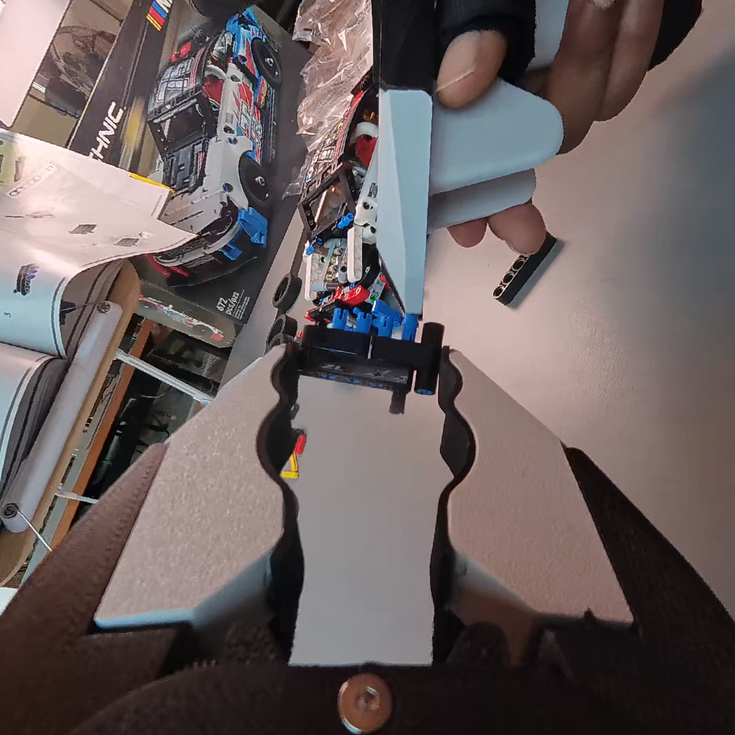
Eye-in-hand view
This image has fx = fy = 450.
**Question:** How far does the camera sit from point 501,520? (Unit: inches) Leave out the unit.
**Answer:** 3.0

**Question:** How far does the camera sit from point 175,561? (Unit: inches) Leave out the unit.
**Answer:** 2.7

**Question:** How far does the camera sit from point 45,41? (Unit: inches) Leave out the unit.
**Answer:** 20.9

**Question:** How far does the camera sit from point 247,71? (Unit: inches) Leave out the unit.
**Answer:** 24.0

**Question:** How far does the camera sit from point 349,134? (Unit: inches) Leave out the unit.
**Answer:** 13.1

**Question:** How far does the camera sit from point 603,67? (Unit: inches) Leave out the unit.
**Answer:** 6.6

